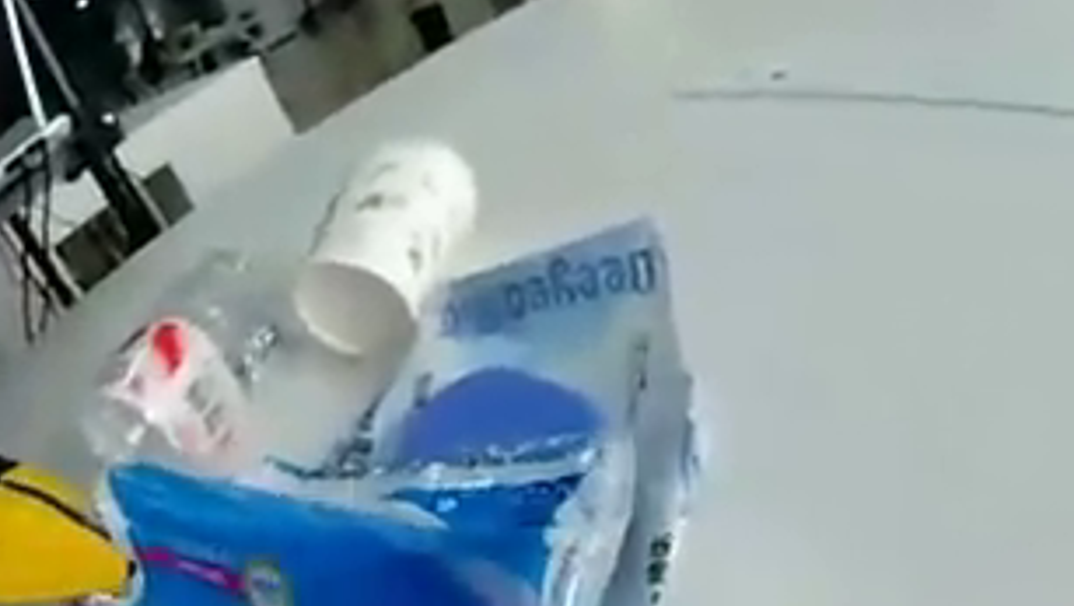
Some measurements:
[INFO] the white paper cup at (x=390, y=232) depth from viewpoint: 29.0 cm.
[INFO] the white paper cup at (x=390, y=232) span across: 5.5 cm.
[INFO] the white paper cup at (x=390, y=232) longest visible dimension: 10.3 cm.
